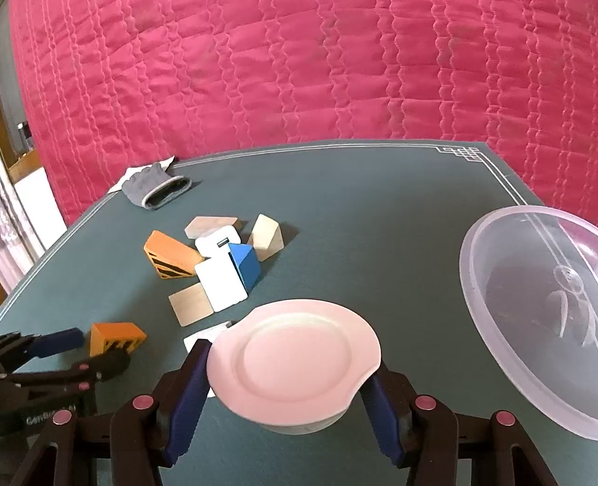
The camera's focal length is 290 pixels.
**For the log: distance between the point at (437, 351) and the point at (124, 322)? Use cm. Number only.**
25.7

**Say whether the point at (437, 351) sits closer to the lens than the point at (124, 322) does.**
yes

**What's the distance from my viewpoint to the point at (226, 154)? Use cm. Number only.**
55.7

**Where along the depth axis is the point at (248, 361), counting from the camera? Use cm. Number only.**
10.0

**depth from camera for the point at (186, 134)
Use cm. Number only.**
56.4

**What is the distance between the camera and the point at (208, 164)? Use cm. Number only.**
52.9

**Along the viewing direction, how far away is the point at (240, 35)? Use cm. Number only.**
43.5

